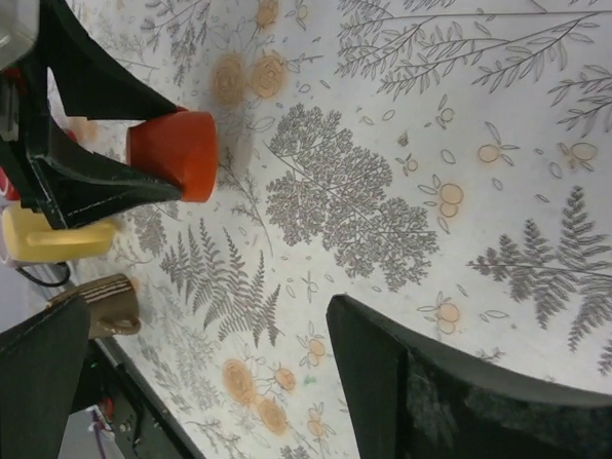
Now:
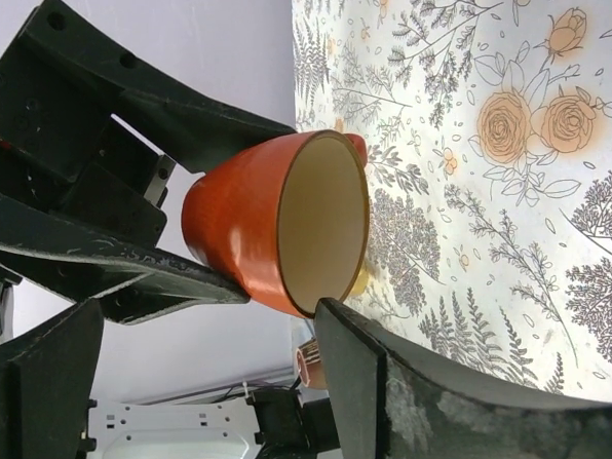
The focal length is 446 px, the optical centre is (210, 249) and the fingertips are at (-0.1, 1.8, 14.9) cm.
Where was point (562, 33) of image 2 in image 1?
[264, 12]
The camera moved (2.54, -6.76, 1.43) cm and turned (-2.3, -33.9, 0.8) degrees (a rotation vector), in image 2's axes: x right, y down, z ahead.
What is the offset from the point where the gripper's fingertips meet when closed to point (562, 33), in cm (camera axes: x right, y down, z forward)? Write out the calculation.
In image 1: (264, 12)
Lens distortion: small
With the camera's turn undone = (264, 12) rotated by (2.3, 33.9, -0.8) degrees = (597, -95)
Disparity in y = -95 - 33 = -128 px
Pixels from centre = -95 - 249 = -344 px
Depth = (focal length * move down - pixels from centre * move ahead) / disparity = (446 * (-6.76) - (-344) * 1.43) / (-128) = (-3014.96 - (-491.92)) / (-128) = -2523.04 / (-128) = 19.7 cm
Right of the camera ~ 15.8 cm
Down from the camera ~ -9.7 cm
From the fingertips = (right, down, depth) - fingertips = (15.8, -9.7, 19.7) - (-0.1, 1.8, 14.9) = (15.9, -11.5, 4.8) cm
Would closing now pinch that exact spot? no
